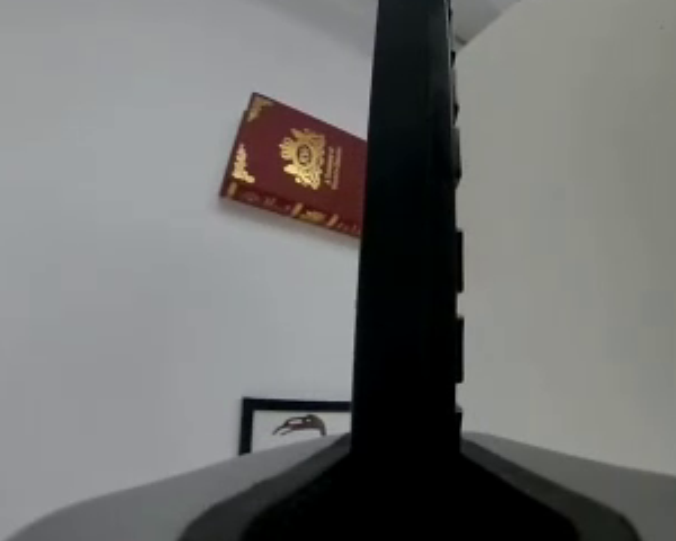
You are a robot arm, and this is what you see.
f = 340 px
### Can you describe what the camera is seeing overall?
A tall black object with small bumps along one edge rises through the middle of the view. Behind it is a pale wall with a dark red, gold-decorated book and part of a black-framed picture. A large, plain, pale surface with a curved top edge fills the right side.

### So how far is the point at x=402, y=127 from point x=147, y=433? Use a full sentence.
A string stretched from the point at x=402, y=127 to point x=147, y=433 would measure 41.5 cm.

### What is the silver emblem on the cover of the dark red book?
The emblem on the book is gold, not silver, and it looks like an ornate crest.

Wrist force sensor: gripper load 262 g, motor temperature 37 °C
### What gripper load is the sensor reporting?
262 g

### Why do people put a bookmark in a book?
It lets them find the page where they stopped reading.

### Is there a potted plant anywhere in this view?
No, there isn't.

